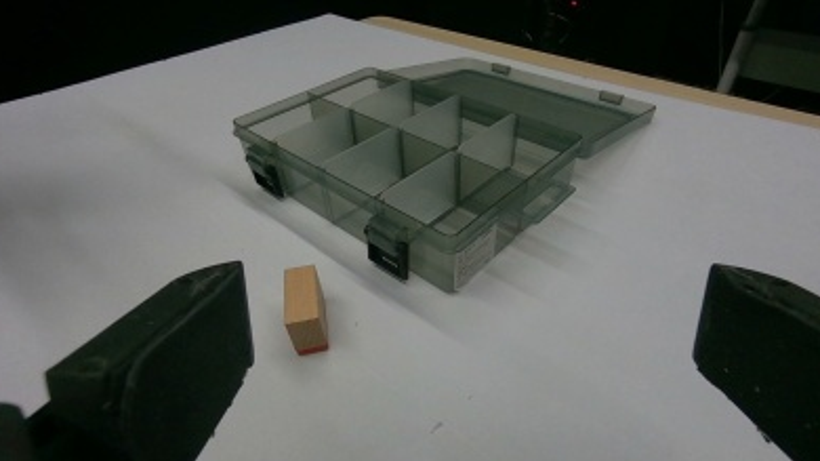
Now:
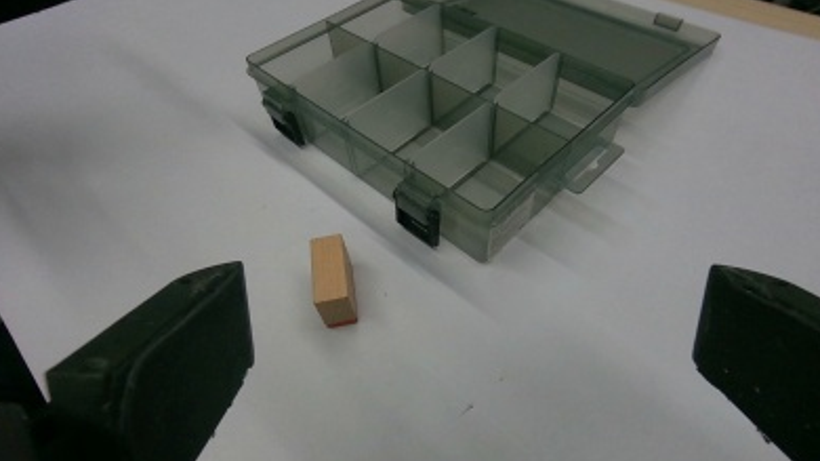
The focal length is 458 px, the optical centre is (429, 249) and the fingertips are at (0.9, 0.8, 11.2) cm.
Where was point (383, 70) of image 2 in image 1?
[358, 132]
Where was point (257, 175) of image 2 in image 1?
[237, 223]
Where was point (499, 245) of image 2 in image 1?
[465, 276]
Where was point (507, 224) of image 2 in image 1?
[472, 254]
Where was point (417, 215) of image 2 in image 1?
[386, 248]
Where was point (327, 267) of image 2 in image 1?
[299, 292]
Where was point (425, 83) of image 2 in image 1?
[396, 139]
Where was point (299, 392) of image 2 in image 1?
[267, 416]
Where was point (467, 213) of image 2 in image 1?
[432, 240]
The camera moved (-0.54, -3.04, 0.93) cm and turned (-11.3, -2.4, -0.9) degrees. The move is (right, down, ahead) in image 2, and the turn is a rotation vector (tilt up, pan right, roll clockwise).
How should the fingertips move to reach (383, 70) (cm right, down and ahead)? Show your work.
In image 1: (358, 132)
Lens distortion: small
With the camera's turn undone = (358, 132) rotated by (11.3, 2.4, 0.9) degrees = (376, 29)
Parallax in y = 29 - 70 = -41 px
Pixels from centre = 29 - 249 = -220 px
Depth = (focal length · move down - pixels from centre · move ahead) / parallax = (458 · (-3.04) - (-220) · 0.93) / (-41) = (-1392.32 - (-204.6)) / (-41) = -1187.72 / (-41) = 29.0 cm
Right of the camera = (x - centre x) · depth / focal length = (383 - 429) · 29.0 / 458 = -2.9 cm
Down from the camera = (y - centre y) · depth / focal length = (70 - 249) · 29.0 / 458 = -11.3 cm
Offset = (right, down, depth) - fingertips = (-2.9, -11.3, 29.0) - (0.9, 0.8, 11.2) = (-3.8, -12.1, 17.8) cm
Is that point where the fingertips would close? no
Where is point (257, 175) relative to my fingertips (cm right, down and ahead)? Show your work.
In image 1: (237, 223)
Lens distortion: small
With the camera's turn undone = (237, 223) rotated by (11.3, 2.4, 0.9) degrees = (255, 128)
Parallax in y = 128 - 175 = -47 px
Pixels from centre = 128 - 249 = -121 px
Depth = (focal length · move down - pixels from centre · move ahead) / parallax = (458 · (-3.04) - (-121) · 0.93) / (-47) = (-1392.32 - (-112.53)) / (-47) = -1279.79 / (-47) = 27.2 cm
Right of the camera = (x - centre x) · depth / focal length = (257 - 429) · 27.2 / 458 = -10.2 cm
Down from the camera = (y - centre y) · depth / focal length = (175 - 249) · 27.2 / 458 = -4.4 cm
Offset = (right, down, depth) - fingertips = (-10.2, -4.4, 27.2) - (0.9, 0.8, 11.2) = (-11.1, -5.2, 16.0) cm
Is that point where the fingertips would close? no
